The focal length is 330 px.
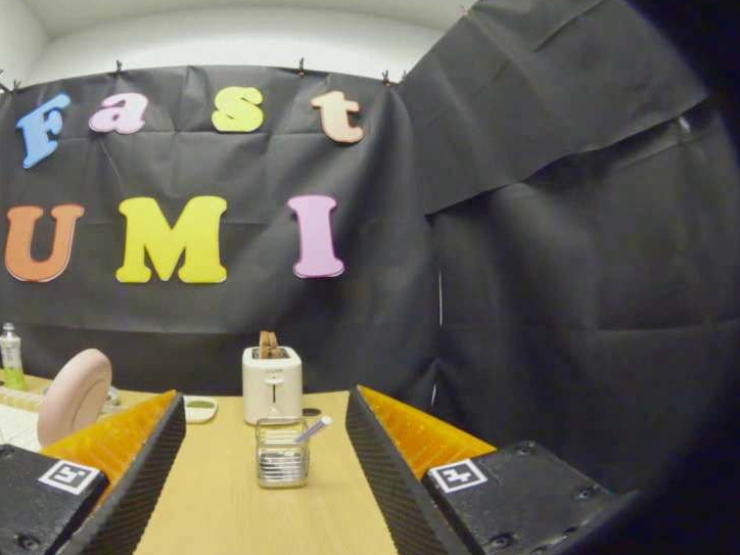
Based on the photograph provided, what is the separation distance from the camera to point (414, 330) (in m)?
1.088

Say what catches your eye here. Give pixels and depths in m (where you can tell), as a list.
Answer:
- basket (282, 453): 0.352 m
- white toaster (272, 383): 0.584 m
- small white dish (199, 409): 0.595 m
- green label (12, 357): 0.391 m
- plate (74, 397)
- wooden table (229, 523)

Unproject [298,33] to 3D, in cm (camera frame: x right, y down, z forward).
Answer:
(-20.3, -128.4, 108.3)

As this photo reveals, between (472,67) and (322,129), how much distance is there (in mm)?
617

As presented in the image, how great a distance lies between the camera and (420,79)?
1.084 meters

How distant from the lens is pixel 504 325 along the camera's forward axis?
85.1 cm

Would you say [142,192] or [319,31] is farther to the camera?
[319,31]

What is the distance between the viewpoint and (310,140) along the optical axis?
1.047 metres

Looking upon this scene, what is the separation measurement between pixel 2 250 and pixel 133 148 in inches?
25.00

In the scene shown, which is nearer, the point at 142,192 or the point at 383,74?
the point at 142,192

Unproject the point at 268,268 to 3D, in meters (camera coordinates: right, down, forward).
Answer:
(-0.301, -0.031, 0.948)

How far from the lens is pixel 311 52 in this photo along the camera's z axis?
1112 mm

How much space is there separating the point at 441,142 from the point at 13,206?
5.046 feet

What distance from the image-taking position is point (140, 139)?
31.80 inches

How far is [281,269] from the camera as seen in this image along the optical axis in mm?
961

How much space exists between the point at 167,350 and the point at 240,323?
0.240m

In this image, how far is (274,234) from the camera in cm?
96.8
